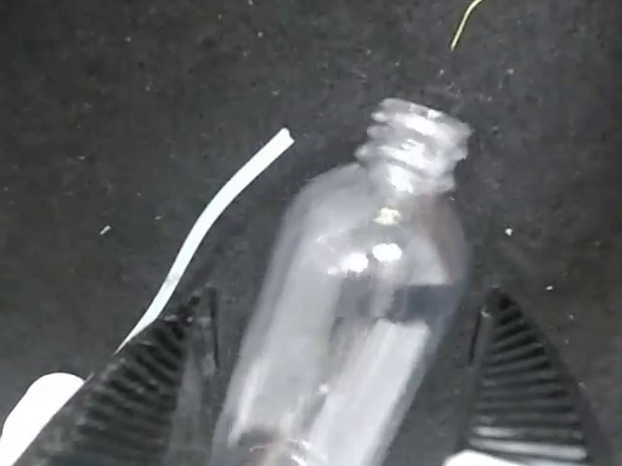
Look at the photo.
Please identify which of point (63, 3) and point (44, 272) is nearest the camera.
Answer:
point (63, 3)
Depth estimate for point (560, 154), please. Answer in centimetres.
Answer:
13.8 cm
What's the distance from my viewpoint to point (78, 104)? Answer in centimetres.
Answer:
12.8 cm
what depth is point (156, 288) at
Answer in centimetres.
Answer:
15.0 cm
